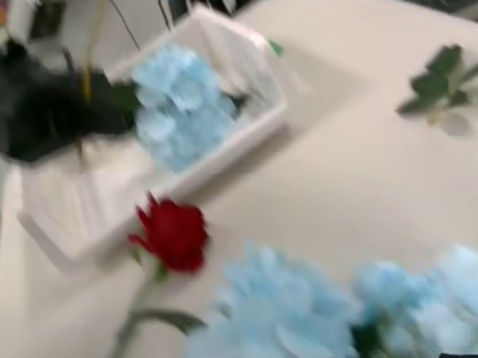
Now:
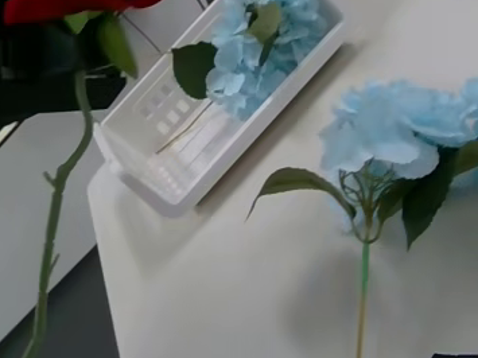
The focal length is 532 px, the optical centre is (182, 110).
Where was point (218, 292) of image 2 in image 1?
out of view
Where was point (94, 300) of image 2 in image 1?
hidden
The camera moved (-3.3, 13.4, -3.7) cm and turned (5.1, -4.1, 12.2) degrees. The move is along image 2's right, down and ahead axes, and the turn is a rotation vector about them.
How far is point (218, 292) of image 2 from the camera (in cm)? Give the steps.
In image 1: out of view, so can't triangulate
Depth ~ 54.8 cm
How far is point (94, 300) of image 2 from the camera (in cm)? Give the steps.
In image 1: hidden, so can't triangulate
Depth ~ 241.7 cm
